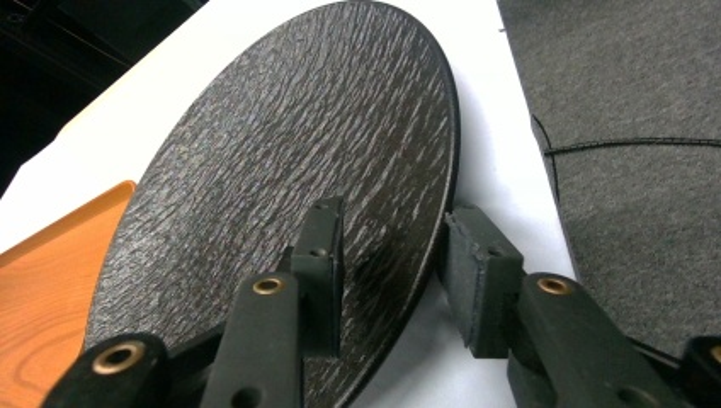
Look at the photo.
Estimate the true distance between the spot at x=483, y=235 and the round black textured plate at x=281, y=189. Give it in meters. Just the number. 0.107
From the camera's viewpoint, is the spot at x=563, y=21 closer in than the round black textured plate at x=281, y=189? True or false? False
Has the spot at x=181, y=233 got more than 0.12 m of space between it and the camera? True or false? True
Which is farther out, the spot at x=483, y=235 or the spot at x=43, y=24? spot at x=43, y=24
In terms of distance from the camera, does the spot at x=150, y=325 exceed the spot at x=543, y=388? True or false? True
